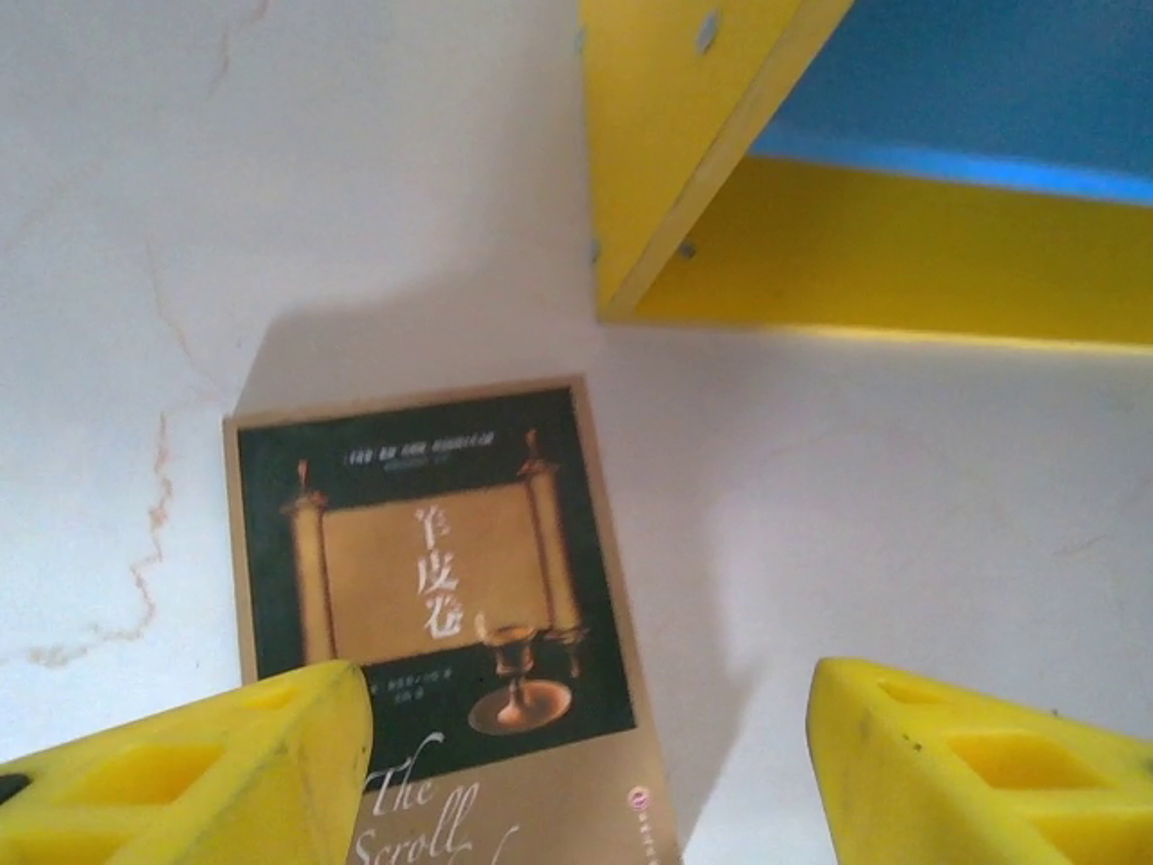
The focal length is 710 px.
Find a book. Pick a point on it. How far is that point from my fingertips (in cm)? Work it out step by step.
Where the fingertips would meet: pixel (589, 695), depth ~ 9.4 cm
Book: pixel (422, 536), depth ~ 27.5 cm
Forward = object depth - fingertip depth = 27.5 - 9.4 = 18.1 cm
Right of the fingertips ~ -6.2 cm
Down from the fingertips ~ 0.6 cm
Distance = sqrt(forward**2 + right**2 + down**2) = sqrt(18.1**2 + (-6.2)**2 + 0.6**2) = 19.1 cm
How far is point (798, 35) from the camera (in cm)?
17.6
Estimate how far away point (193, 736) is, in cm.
7.2
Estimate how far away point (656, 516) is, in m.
0.316
